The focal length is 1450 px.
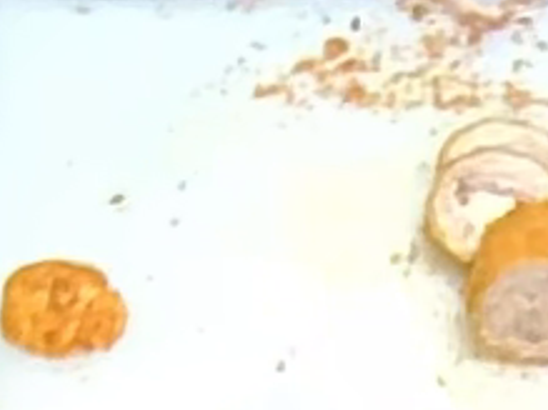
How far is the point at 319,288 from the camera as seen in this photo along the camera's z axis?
0.543 metres

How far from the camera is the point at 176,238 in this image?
55.2 cm

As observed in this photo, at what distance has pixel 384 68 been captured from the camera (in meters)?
0.612

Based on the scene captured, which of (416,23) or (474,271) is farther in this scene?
(416,23)

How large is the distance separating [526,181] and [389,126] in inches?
2.84

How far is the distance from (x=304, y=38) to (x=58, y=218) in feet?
0.461

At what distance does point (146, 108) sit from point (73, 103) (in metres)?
0.029

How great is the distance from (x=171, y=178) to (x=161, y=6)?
0.097m

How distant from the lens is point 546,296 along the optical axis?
1.670 feet

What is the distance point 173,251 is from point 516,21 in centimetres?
19.4

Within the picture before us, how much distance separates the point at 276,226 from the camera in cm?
56.0

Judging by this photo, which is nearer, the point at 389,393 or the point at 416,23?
the point at 389,393

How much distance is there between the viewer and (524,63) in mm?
619

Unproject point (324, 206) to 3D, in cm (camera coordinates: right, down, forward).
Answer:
(2.0, 0.0, 56.8)

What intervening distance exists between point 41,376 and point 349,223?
134mm

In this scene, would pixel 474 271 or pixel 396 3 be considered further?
pixel 396 3

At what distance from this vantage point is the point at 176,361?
0.516 m

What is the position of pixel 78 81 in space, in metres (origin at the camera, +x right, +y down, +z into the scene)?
(-0.080, -0.051, 0.597)

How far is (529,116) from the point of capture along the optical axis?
593mm

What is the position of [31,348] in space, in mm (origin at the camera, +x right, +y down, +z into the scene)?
(-84, 50, 512)

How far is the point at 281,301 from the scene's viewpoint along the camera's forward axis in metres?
0.536
